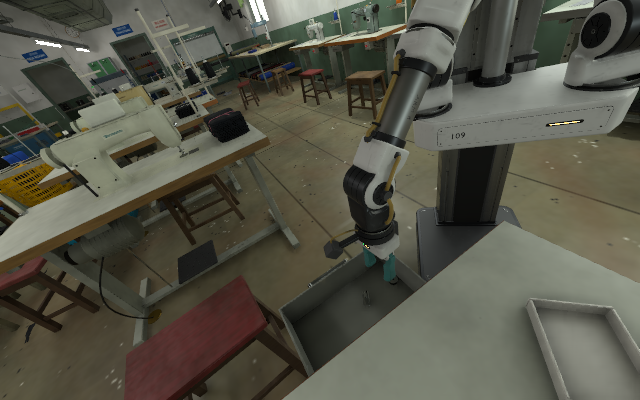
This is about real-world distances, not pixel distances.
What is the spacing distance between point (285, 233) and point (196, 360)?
0.98 meters

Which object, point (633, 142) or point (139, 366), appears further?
point (633, 142)

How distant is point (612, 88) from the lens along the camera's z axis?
0.48m

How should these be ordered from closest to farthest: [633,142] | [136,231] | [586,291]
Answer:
[586,291] < [136,231] < [633,142]

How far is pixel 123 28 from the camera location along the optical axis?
24.287ft

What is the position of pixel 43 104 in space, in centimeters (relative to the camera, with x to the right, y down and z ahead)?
(-849.1, -293.3, 727.8)

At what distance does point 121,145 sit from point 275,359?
1.87 meters

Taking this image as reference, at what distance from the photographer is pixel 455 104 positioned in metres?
0.62

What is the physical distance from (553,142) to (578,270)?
1.94 m

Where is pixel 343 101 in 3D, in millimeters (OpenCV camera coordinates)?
(364, -1525, 3669)

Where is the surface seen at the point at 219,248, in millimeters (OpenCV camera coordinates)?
(-749, 361, 1766)

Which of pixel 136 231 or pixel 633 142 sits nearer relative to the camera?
pixel 136 231

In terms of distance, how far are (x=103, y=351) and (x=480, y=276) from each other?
191.9cm

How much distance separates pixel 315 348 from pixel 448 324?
0.857 ft

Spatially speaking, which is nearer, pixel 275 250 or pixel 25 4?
pixel 275 250

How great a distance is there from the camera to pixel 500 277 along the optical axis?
0.36m

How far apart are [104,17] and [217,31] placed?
3.42 meters

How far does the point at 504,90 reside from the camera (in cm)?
60.5

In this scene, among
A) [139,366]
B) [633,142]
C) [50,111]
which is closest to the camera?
[139,366]

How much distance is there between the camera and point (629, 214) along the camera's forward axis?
1154 millimetres

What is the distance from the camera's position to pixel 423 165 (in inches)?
74.32

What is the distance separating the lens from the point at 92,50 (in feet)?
23.91

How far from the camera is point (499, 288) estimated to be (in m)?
0.35
